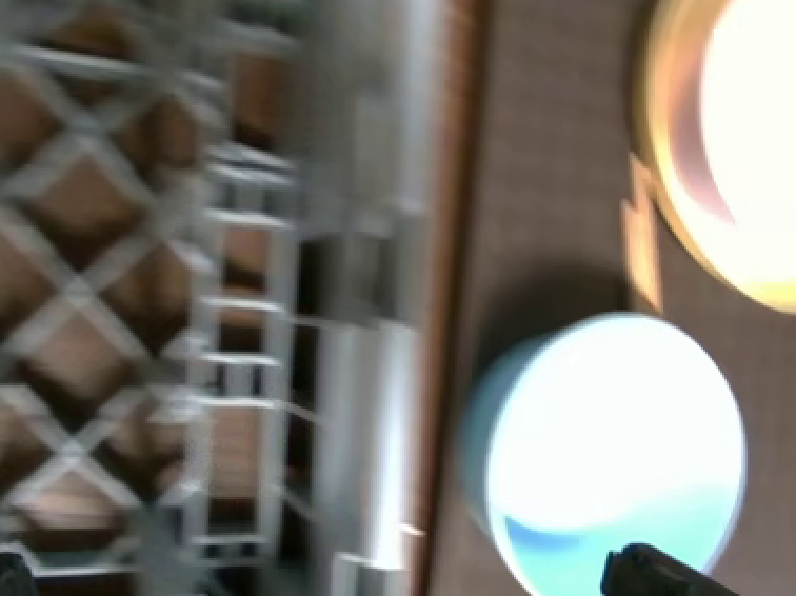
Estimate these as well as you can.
[request] Along the approach vector, what's the offset from the TCP to the yellow plate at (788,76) (cm)?
[reply] 28 centimetres
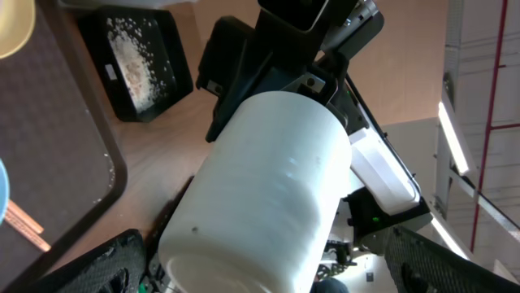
[request] Along the approach vector, what's the offset from the TCP to the yellow plate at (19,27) (cm)?
[reply] 24 centimetres
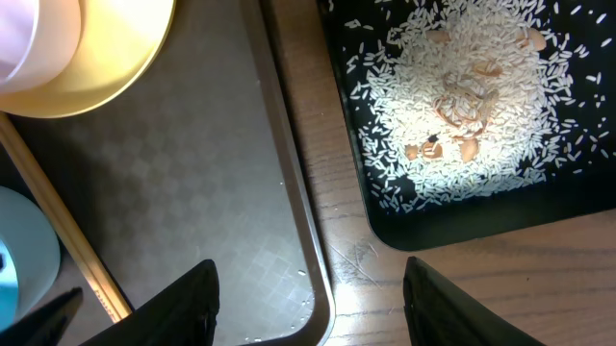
[request] Along the approach vector, what's the offset from the TCP to the black tray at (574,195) (cm)?
[reply] 11 centimetres
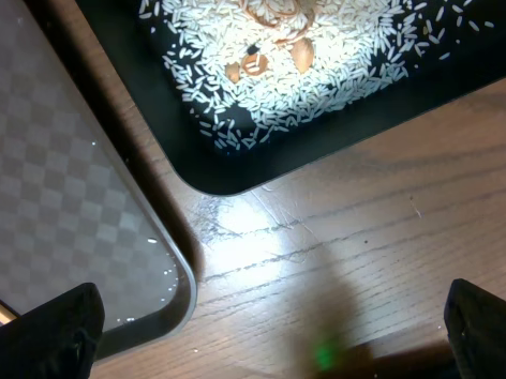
[request] Along the approach vector, what's the offset from the TCP to the black tray at (488,57) (cm)?
[reply] 12 centimetres
